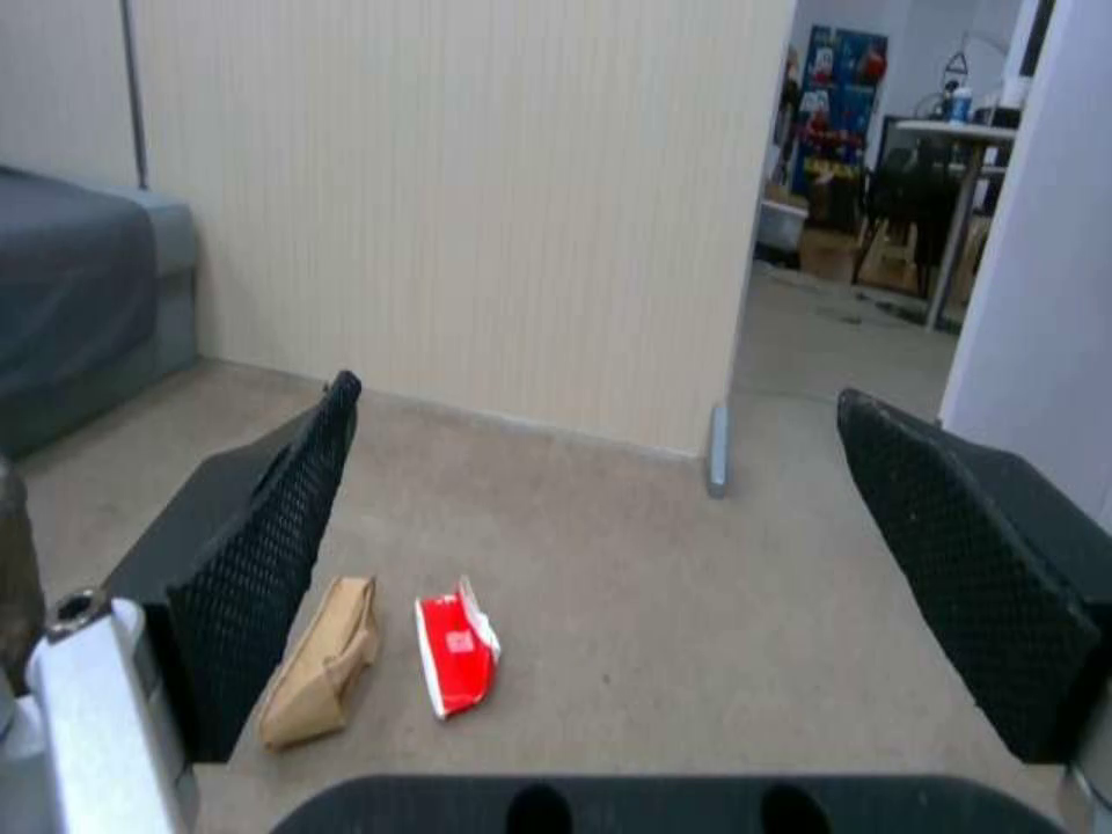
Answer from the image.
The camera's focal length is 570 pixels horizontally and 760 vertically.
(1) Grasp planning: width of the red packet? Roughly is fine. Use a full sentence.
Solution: The physical width of the red packet comes out to 91 millimeters.
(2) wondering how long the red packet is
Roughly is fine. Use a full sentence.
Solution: The overall length of the red packet works out to 147 millimeters.
